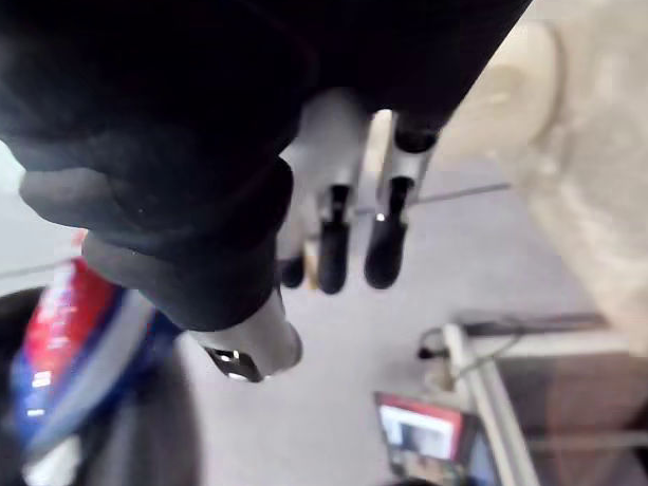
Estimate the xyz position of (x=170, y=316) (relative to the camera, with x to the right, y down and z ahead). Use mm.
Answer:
(-38, 19, 79)

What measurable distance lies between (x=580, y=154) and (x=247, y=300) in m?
0.15

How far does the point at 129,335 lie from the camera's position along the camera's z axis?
0.14 m

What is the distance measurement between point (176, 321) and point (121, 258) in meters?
0.03

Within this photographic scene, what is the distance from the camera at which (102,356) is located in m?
0.14

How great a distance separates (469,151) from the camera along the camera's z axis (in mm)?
221

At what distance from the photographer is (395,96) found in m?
0.08

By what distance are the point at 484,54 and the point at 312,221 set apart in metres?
0.09

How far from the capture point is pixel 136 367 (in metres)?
0.14

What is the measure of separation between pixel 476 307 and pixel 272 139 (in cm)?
89.5

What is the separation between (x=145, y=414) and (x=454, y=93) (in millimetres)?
177

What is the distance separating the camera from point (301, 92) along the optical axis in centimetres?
5.2

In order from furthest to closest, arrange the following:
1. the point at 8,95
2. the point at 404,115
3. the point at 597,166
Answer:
the point at 597,166 → the point at 404,115 → the point at 8,95

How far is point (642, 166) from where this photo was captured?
112mm

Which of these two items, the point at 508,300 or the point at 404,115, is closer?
the point at 404,115

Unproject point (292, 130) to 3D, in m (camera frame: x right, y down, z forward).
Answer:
(-0.005, -0.020, 0.056)

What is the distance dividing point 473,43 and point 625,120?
0.303ft

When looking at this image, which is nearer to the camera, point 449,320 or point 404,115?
point 404,115

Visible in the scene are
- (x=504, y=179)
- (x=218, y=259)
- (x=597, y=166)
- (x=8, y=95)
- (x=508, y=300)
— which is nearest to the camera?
(x=8, y=95)

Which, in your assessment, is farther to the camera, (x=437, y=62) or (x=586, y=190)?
(x=586, y=190)

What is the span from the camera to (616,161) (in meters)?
0.12

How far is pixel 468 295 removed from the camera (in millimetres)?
801

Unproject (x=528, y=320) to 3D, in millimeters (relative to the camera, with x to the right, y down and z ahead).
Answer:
(521, 199, 823)
